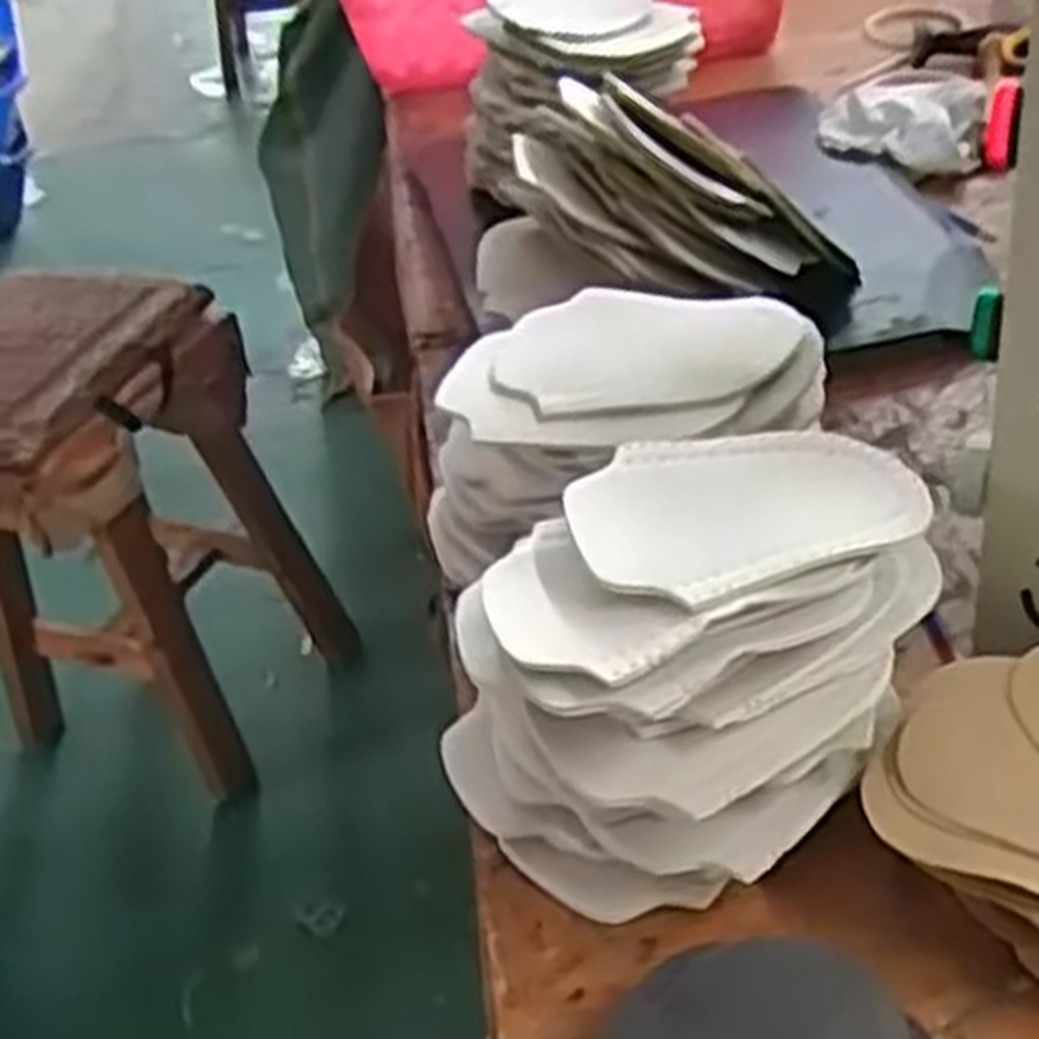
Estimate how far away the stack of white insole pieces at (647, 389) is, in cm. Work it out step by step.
Edge pixels: (428, 520), (821, 335)
Physical size ≈ 20.1 cm
Size in pixels = sqrt((821 - 428)^2 + (520 - 335)^2) = 434 px
Focal length ≈ 1410 px
Depth = focal length * physical size / size in pixels = 1410 * 20.1 / 434 = 65.3 cm
